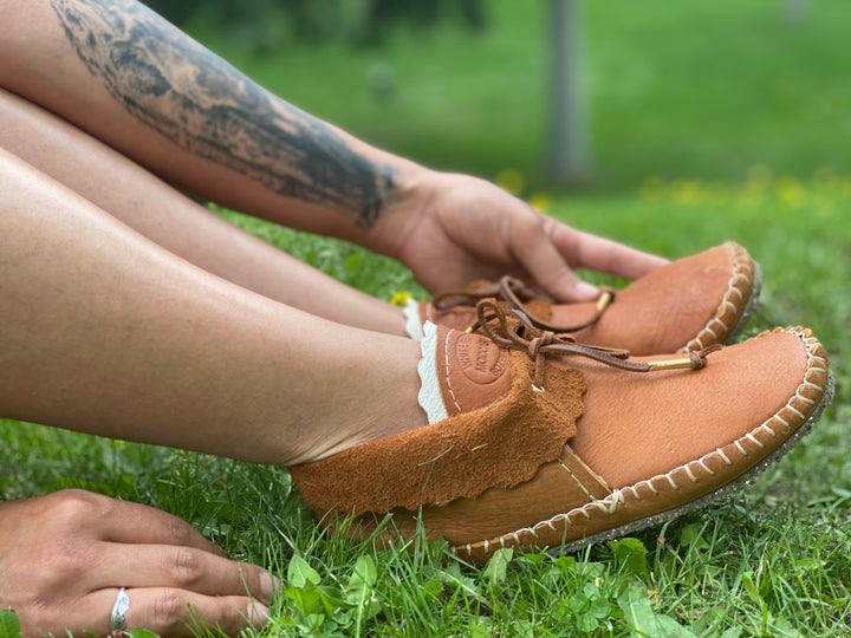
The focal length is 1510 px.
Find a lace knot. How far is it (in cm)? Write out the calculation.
Location: (564, 344)
Endpoints: (479, 325), (701, 368)
Size in the image = √((701 - 479)² + (368 - 325)²) = 226 px
Real size ≈ 10.7 cm
Distance from the camera = focal length · real size / size in the image = 1510 · 10.7 / 226 = 71.5 cm
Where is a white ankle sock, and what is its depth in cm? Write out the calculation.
Location: (430, 377)
Endpoints: (427, 321), (433, 422)
Size in the image = √((433 - 427)² + (422 - 321)²) = 101 px
Real size ≈ 4.5 cm
Distance from the camera = focal length · real size / size in the image = 1510 · 4.5 / 101 = 67.3 cm
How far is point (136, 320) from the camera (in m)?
0.62
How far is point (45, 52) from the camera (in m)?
0.74
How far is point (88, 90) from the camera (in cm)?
75.6
